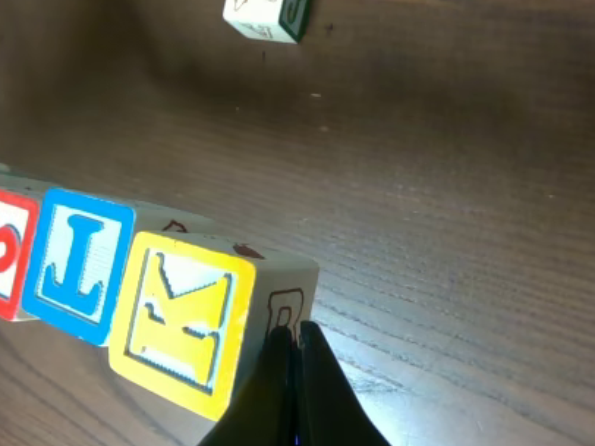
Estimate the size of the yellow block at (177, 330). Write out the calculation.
Physical span ≈ 2.8 cm
Edges: (162, 394), (199, 246)
Span in pixels = √((199 - 162)² + (394 - 246)²) = 153 px
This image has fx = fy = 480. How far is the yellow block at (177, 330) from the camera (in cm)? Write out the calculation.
Distance from the camera = focal length × physical span / span in pixels = 480 × 2.8 / 153 = 8.8 cm
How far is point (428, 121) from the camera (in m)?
0.219
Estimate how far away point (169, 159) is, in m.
0.266
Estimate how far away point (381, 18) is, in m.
0.230
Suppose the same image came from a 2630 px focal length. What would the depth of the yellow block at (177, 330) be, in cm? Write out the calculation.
Distance from the camera = focal length × physical span / span in pixels = 2630 × 2.8 / 153 = 48.1 cm
